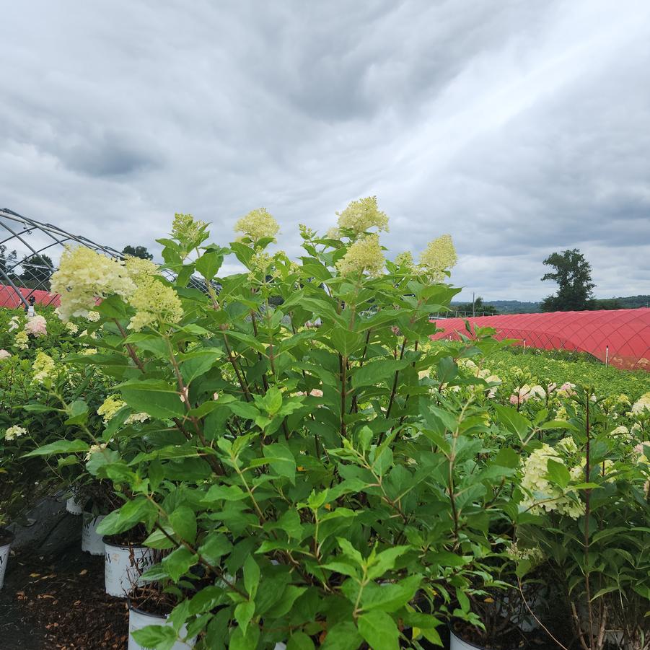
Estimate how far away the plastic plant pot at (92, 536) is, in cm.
344.1
